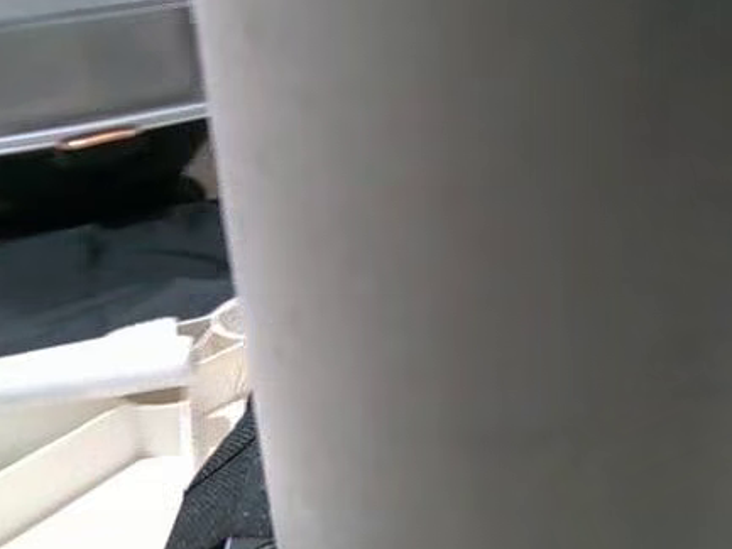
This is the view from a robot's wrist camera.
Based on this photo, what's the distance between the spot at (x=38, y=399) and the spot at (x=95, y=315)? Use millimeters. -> 131 mm
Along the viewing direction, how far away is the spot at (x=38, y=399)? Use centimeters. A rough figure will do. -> 28 cm
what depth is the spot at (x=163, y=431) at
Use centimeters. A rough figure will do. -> 29 cm
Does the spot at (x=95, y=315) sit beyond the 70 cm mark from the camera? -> no
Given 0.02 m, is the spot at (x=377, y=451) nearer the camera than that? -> no
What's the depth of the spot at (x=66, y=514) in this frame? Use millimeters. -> 266 mm
